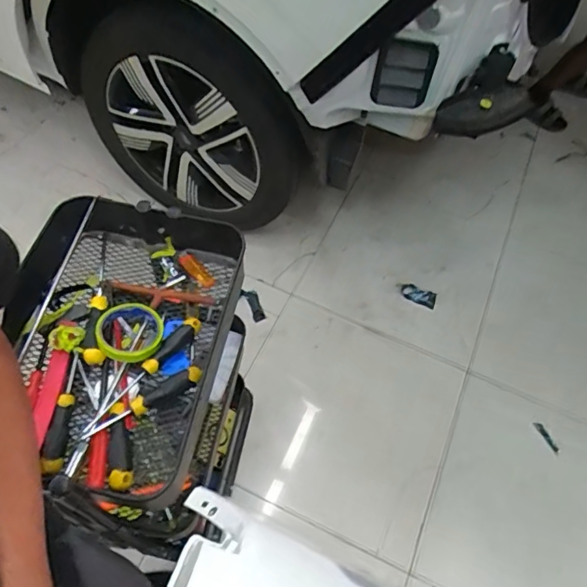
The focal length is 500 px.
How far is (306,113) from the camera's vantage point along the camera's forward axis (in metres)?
1.230

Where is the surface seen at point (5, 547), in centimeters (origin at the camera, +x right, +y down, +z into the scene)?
(-20.1, 17.8, 35.1)

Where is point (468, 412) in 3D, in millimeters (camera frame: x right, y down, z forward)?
(544, 371, 1560)

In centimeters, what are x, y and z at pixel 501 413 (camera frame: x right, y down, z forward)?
(63.2, 36.5, 152.6)

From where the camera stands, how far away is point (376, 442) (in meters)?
1.470

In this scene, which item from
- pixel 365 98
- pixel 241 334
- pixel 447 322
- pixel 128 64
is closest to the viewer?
pixel 241 334

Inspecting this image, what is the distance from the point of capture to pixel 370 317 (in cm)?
165.9

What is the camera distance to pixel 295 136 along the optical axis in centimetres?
133.3

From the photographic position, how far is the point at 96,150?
2049mm

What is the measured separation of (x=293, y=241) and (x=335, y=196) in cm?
24.0

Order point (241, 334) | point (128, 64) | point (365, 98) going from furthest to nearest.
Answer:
point (128, 64)
point (365, 98)
point (241, 334)

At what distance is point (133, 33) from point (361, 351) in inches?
43.34

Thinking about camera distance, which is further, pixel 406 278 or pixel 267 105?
pixel 406 278

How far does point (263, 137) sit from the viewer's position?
54.98 inches

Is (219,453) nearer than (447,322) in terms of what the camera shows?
Yes

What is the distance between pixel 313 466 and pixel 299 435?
0.097 meters

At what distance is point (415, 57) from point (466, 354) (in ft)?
2.985

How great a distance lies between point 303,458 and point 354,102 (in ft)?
3.209

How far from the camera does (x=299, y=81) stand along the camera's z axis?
1144mm

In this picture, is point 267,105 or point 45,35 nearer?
point 267,105

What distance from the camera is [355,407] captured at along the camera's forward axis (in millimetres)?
1508

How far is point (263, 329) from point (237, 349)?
1.852ft

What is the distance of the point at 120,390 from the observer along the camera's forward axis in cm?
70.5
